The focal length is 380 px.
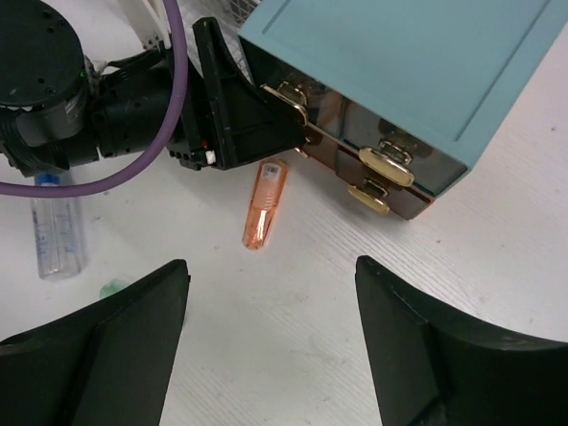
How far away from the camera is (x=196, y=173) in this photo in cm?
37.8

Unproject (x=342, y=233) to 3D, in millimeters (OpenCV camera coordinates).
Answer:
(54, 19, 350)

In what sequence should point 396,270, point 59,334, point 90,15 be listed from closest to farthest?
point 59,334 → point 396,270 → point 90,15

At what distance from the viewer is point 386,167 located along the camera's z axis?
24.3 centimetres

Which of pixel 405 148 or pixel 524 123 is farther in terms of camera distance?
pixel 524 123

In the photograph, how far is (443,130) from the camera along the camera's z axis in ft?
0.690

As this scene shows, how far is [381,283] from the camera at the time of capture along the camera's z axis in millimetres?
112

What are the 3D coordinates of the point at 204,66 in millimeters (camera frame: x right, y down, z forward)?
(-51, -95, 246)

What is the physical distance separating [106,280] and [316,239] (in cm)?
20.6

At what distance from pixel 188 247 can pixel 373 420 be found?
224 mm

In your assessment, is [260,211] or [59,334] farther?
[260,211]

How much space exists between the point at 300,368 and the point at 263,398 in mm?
41

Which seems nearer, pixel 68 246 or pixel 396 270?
pixel 396 270

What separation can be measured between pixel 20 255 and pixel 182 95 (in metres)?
0.271

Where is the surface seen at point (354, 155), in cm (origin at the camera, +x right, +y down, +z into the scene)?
(5.4, -4.4, 29.2)

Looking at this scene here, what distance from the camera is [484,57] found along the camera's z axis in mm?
218

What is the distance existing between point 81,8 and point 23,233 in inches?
10.45

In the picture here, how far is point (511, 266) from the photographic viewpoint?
0.329 metres

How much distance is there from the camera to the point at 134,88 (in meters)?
0.250

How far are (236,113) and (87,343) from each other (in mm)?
214

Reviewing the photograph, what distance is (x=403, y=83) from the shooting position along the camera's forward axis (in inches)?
8.63

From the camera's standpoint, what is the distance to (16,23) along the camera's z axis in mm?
175

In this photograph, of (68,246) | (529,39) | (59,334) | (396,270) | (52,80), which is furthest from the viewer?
(68,246)
